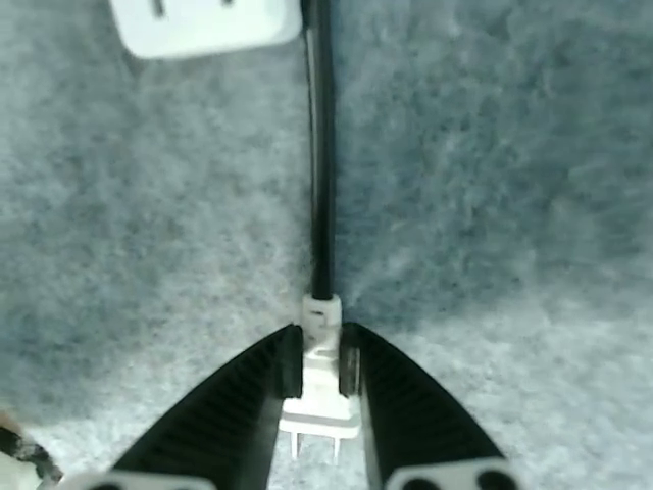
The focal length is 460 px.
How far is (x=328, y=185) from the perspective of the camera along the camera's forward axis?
10.3 centimetres

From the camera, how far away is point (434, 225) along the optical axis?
10.6 centimetres

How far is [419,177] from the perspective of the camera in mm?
102

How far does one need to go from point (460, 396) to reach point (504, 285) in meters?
0.037

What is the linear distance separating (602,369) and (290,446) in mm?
93

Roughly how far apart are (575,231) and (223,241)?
0.082m

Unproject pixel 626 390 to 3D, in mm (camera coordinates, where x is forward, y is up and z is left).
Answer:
(118, -37, -74)

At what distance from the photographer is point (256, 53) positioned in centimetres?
9.4

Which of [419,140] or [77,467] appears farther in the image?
[77,467]

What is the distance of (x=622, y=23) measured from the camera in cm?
8.3

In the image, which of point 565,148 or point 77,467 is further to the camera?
point 77,467

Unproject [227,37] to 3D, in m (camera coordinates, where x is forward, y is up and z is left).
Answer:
(0.076, 0.034, 0.018)

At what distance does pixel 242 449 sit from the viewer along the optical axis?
84 millimetres

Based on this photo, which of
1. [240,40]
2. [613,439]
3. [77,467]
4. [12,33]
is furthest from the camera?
[77,467]

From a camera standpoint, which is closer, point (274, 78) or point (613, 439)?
point (274, 78)

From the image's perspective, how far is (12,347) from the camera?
0.136 m

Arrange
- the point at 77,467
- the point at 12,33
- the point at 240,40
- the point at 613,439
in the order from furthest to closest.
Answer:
the point at 77,467
the point at 613,439
the point at 12,33
the point at 240,40

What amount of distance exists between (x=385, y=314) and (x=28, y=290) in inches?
3.82

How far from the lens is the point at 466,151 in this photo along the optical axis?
0.321ft

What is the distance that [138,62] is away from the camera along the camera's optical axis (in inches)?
3.84

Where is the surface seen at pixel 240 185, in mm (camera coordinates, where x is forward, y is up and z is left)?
(107, 14, 23)

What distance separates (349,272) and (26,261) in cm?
8.6

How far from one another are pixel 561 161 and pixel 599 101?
0.043 feet
